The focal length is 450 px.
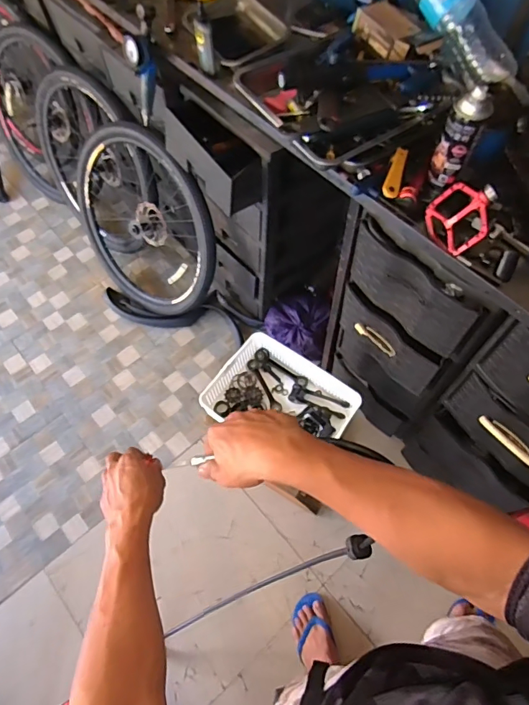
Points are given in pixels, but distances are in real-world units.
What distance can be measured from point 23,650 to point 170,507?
546 mm

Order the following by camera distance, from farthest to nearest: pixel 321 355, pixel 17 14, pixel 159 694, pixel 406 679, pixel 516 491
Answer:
pixel 17 14
pixel 321 355
pixel 516 491
pixel 406 679
pixel 159 694

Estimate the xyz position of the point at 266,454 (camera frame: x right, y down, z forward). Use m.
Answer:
(0.002, 0.098, 0.424)

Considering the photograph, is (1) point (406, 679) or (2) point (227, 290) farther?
(2) point (227, 290)

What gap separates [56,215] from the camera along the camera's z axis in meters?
2.044

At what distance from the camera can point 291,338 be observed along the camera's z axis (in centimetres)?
158.0

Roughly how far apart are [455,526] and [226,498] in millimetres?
1150

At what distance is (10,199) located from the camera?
6.914 feet

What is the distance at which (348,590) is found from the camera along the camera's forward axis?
131.4 cm

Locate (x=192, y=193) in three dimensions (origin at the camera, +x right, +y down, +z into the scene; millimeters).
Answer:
(-216, -479, 1369)

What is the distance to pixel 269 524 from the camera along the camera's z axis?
1.390 meters

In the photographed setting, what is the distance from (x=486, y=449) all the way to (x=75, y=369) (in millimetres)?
1409

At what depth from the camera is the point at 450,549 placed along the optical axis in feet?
1.179

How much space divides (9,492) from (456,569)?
1.543 m

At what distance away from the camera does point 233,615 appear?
1.298 metres

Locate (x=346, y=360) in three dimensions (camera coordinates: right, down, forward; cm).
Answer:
(26.3, 2.7, 141.4)

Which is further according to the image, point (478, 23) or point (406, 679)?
point (478, 23)

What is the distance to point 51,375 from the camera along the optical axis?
66.51 inches

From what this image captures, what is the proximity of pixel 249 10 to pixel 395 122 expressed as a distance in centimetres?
57.4

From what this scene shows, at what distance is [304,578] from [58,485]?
84.7cm

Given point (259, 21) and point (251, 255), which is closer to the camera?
point (259, 21)

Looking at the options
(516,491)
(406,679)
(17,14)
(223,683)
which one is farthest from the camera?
(17,14)

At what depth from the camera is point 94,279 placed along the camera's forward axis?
74.40 inches
